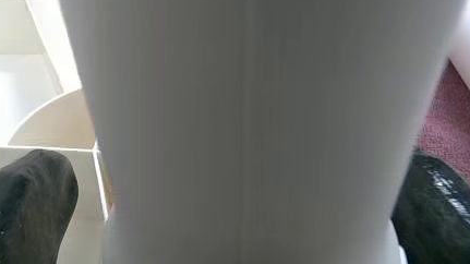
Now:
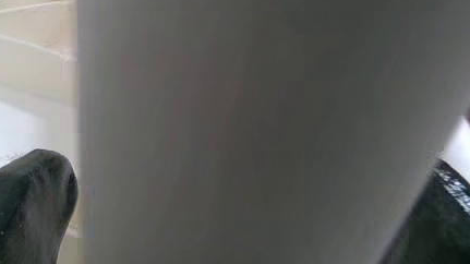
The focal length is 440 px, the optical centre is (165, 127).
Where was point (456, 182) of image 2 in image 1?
on the gripper
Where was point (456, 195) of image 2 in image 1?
on the gripper
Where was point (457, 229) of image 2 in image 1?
on the gripper
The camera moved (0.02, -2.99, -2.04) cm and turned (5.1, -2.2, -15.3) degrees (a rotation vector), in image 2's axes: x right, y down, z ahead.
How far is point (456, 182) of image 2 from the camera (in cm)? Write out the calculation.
Match in image 1: it moves with the camera, so can't triangulate
Depth ≈ 7.4 cm
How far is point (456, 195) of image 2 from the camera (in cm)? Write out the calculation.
Match in image 1: it moves with the camera, so can't triangulate
Depth ≈ 7.1 cm
